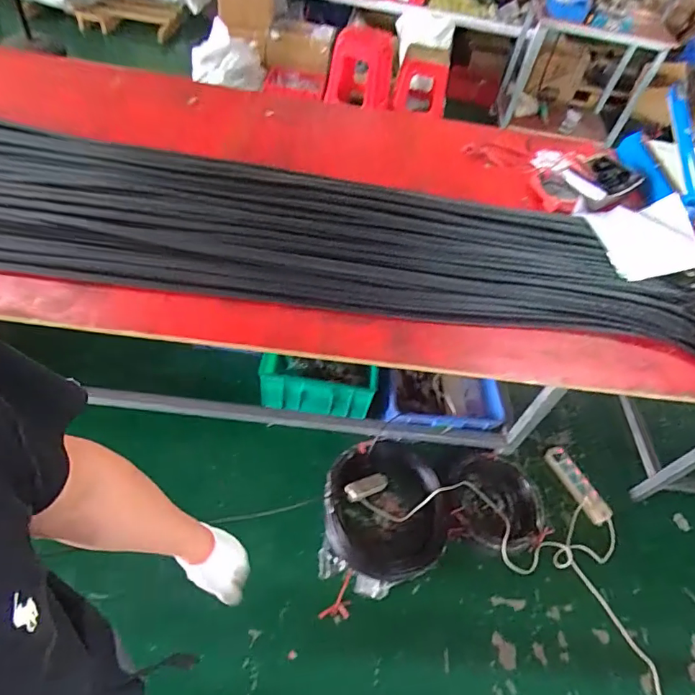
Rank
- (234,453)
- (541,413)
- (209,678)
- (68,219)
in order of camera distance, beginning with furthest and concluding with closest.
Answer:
(234,453)
(541,413)
(209,678)
(68,219)

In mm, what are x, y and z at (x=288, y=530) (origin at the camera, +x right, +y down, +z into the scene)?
(-186, 573, 1471)

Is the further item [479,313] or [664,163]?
[664,163]

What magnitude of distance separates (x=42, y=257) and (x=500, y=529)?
1.527 m

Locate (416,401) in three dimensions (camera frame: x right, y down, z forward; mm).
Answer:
(271, 209, 1834)

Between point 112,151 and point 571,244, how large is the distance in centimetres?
127.3

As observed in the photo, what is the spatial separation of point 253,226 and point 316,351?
0.389 m

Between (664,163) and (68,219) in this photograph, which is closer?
(68,219)

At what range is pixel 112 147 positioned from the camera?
1279 millimetres

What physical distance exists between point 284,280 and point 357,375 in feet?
2.355

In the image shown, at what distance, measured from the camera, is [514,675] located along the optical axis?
1.356 metres

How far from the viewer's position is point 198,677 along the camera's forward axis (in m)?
1.265

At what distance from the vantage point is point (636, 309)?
1.191 m

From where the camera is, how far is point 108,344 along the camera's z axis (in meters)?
1.598

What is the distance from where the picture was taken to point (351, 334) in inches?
42.77

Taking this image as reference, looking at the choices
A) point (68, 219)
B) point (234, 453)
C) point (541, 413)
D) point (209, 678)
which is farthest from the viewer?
point (234, 453)

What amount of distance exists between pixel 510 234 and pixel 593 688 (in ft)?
4.347

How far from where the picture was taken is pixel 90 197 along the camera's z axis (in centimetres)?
114.7

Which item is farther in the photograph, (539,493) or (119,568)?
(539,493)

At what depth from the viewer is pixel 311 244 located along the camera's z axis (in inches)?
47.59

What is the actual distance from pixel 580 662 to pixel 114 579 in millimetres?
1368

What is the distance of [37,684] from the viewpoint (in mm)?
320

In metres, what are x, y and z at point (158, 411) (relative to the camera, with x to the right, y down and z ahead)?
(-0.638, 0.218, 1.590)
